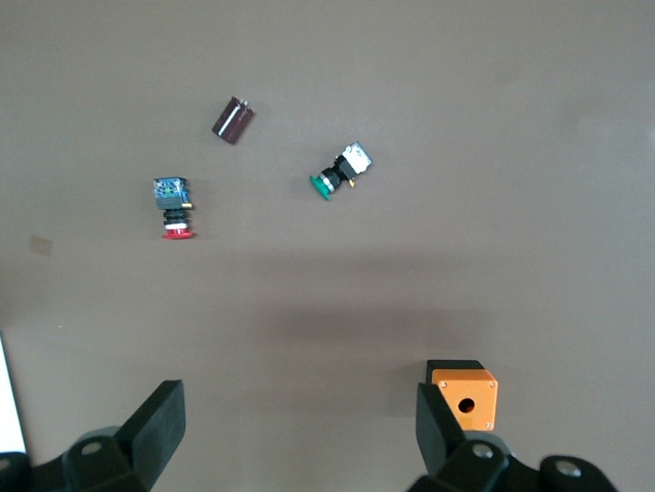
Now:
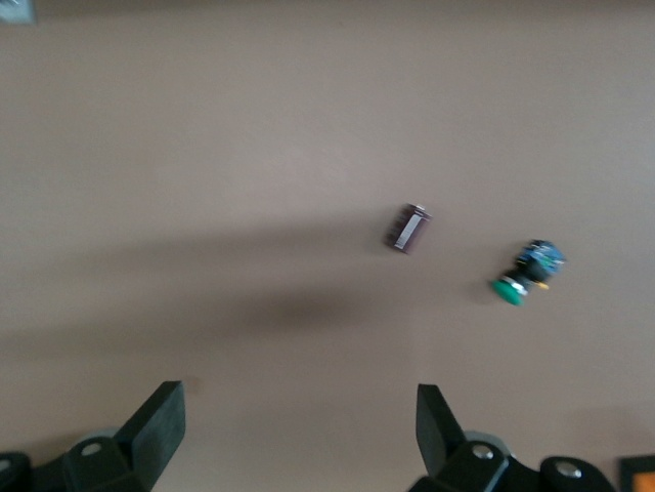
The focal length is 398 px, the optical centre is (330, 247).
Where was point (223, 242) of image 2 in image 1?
[71, 118]
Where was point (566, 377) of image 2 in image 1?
[380, 278]
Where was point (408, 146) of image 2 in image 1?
[238, 44]
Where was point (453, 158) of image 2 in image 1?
[279, 59]
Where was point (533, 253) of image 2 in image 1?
[344, 153]
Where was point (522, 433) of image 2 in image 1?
[337, 326]
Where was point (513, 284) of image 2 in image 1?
[324, 180]
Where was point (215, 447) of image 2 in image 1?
[59, 305]
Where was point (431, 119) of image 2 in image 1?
[260, 21]
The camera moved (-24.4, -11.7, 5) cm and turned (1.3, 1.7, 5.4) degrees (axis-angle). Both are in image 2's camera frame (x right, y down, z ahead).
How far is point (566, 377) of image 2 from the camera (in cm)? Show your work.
In image 1: (380, 278)
Lens distortion: small
With the camera's turn undone = (380, 278) rotated by (-1.3, -1.7, -5.4) degrees = (371, 283)
Shift in x = 371 - 566 = -195 px
Pixels from centre = 371 - 330 = 41 px
Depth = (focal length * move right - pixels from centre * move ahead) / shift = (398 * (-24.4) - 41 * 5) / (-195) = (-9711.2 - 205) / (-195) = -9916.2 / (-195) = 50.9 cm
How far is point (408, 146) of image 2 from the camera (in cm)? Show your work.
In image 1: (238, 44)
Lens distortion: small
With the camera's turn undone = (238, 44) rotated by (-1.3, -1.7, -5.4) degrees = (208, 64)
Shift in x = 208 - 408 = -200 px
Pixels from centre = 208 - 330 = -122 px
Depth = (focal length * move right - pixels from centre * move ahead) / shift = (398 * (-24.4) - (-122) * 5) / (-200) = (-9711.2 - (-610)) / (-200) = -9101.2 / (-200) = 45.5 cm
